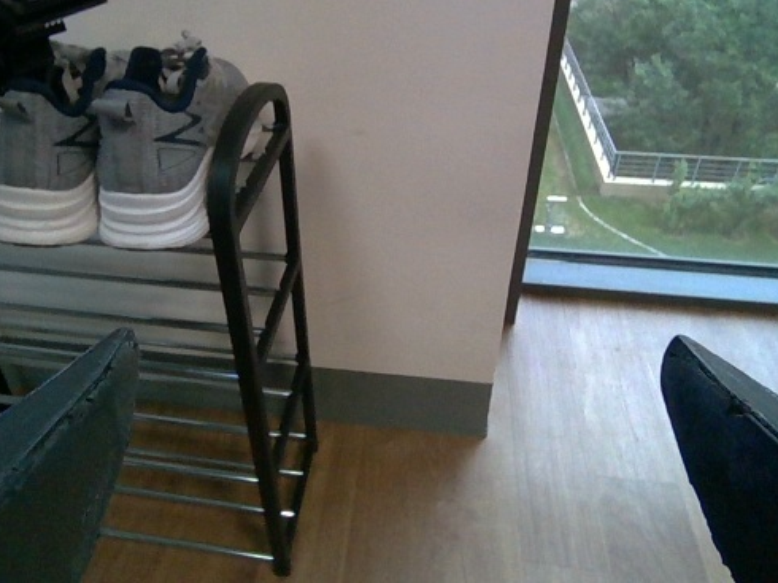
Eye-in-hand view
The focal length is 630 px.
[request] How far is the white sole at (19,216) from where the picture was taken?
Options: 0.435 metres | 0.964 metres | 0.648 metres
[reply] 0.435 metres
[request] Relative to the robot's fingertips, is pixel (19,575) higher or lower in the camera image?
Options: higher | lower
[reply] lower
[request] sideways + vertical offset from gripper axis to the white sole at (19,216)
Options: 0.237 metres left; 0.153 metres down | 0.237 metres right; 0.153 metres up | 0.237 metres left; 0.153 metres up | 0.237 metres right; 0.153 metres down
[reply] 0.237 metres left; 0.153 metres down
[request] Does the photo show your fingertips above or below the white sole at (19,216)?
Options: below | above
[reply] below
